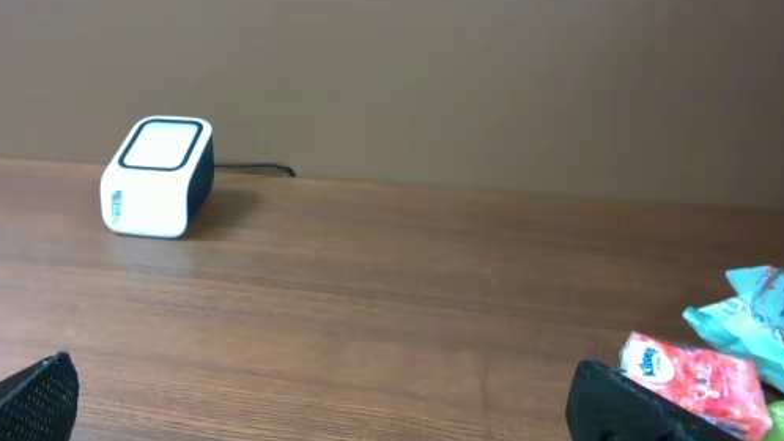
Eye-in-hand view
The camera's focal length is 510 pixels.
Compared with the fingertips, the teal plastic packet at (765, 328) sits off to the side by 11.2 in to the right.
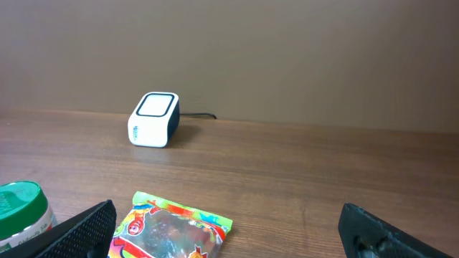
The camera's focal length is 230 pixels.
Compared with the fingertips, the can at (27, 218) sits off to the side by 8.1 in to the left.
